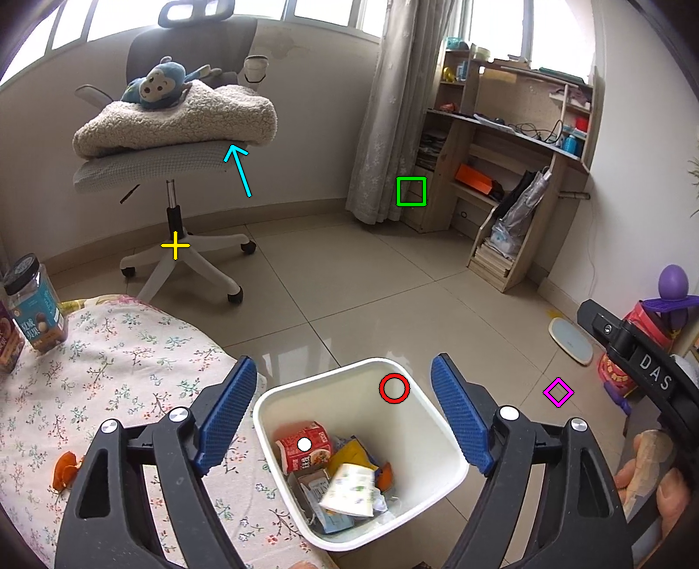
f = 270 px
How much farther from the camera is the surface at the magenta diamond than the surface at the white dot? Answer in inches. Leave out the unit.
11.9
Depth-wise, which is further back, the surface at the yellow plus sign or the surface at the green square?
surface at the green square
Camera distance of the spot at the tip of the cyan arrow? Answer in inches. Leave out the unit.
20.6
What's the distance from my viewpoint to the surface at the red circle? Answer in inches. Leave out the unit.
15.3
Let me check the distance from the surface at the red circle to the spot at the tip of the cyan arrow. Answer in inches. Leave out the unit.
23.8
